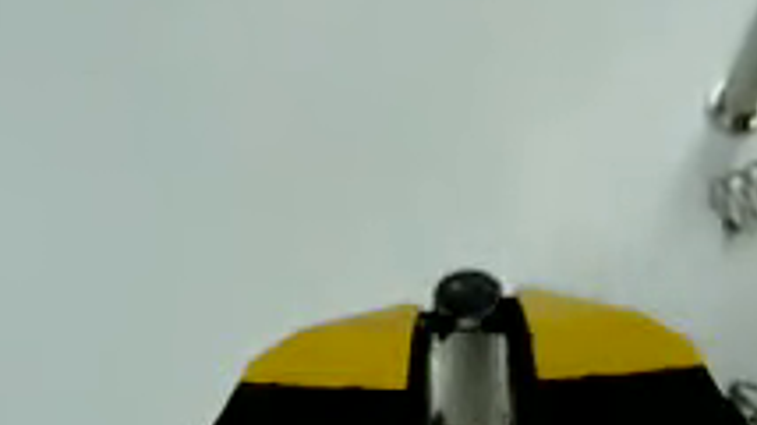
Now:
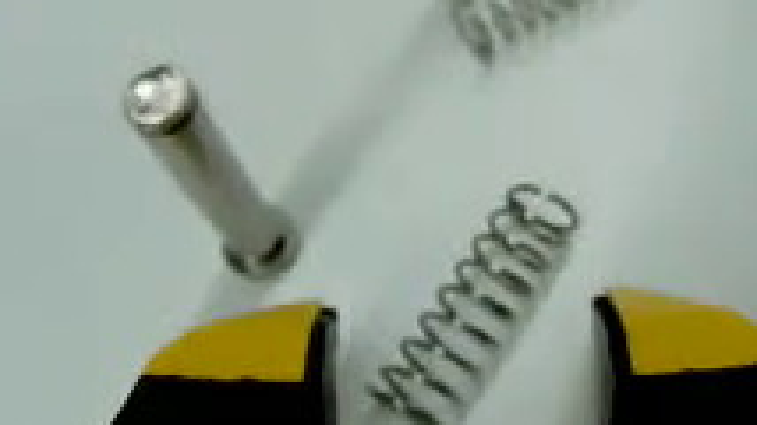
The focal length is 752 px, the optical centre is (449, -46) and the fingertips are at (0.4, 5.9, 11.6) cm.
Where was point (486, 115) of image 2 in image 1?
[721, 287]
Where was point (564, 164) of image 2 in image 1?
out of view
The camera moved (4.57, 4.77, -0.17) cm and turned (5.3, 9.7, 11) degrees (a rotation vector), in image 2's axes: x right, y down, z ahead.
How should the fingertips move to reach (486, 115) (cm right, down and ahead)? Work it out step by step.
In image 1: (721, 287)
Lens distortion: too large to triangulate
Depth ≈ 16.6 cm
Right of the camera = (x - centre x) · depth / focal length = (486 - 449) · 16.6 / 752 = 0.8 cm
Down from the camera = (y - centre y) · depth / focal length = (115 - (-46)) · 16.6 / 752 = 3.6 cm
From the fingertips = (right, down, depth) - fingertips = (0.8, 3.6, 16.6) - (0.4, 5.9, 11.6) = (0.4, -2.3, 5.0) cm
If I closed now, would that point be between the fingertips? no
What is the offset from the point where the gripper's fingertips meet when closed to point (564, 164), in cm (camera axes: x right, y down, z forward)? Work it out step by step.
In image 1: out of view, so can't triangulate
Depth ≈ 15.6 cm
Right of the camera ≈ 2.5 cm
Down from the camera ≈ 4.5 cm
From the fingertips = (right, down, depth) - fingertips = (2.5, 4.5, 15.6) - (0.4, 5.9, 11.6) = (2.1, -1.4, 4.0) cm
If I closed now, would that point be between the fingertips? no
